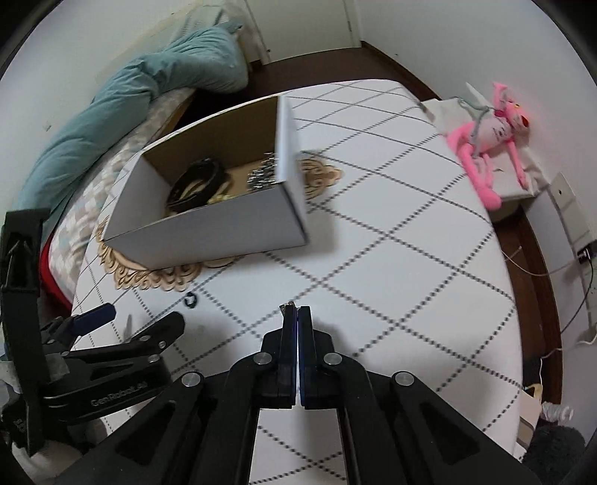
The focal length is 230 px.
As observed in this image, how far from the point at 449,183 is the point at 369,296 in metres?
0.130

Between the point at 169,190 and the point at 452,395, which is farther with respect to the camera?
the point at 169,190

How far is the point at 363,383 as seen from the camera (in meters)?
0.064

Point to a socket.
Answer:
[582, 254]

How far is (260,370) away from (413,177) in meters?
0.196

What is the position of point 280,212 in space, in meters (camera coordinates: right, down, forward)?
(-0.010, -0.025, 0.141)

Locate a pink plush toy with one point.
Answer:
[489,138]

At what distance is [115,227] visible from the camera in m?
0.168

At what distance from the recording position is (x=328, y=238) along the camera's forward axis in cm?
17.8

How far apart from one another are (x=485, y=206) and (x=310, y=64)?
5.649 ft

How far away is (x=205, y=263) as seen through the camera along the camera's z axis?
0.197m

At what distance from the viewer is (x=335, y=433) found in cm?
11.6

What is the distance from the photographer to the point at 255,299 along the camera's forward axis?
0.562 ft

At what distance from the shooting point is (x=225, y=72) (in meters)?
0.769

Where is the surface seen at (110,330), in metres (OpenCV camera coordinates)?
(-0.223, 0.092, 0.196)

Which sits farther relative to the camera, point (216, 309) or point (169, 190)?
point (169, 190)

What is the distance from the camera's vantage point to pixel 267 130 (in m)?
0.203

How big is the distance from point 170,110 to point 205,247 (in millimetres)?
683

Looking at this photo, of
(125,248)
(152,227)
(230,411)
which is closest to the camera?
(230,411)
